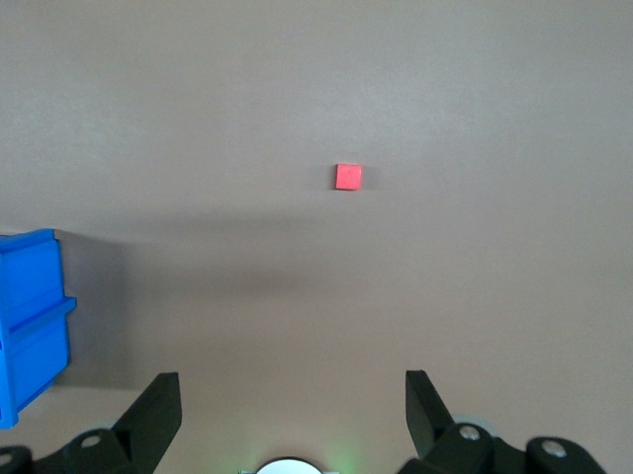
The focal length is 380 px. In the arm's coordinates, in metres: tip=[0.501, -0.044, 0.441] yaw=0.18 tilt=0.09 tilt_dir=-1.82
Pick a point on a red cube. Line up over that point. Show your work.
Red cube: at (348, 177)
Where the gripper would land: (319, 221)
Gap right in the image ≈ 0.045 m
Gap up in the image ≈ 0.068 m
Image right, in the arm's axes = (cos(yaw), sin(yaw)) = (cos(0.18), sin(0.18)) = (0.984, 0.179)
Image up, in the arm's axes = (-sin(yaw), cos(yaw)) = (-0.179, 0.984)
Move = gap right × image right + gap up × image up = 0.045 × (0.984, 0.179) + 0.068 × (-0.179, 0.984) = (0.032, 0.075) m
Goal = tip + move = (0.501, -0.044) + (0.032, 0.075) = (0.533, 0.031) m
Distance to move = √(0.032² + 0.075²) = 0.082 m
Lined up before moving (within 0.02 m)? 0.082 ≥ 0.02, so no
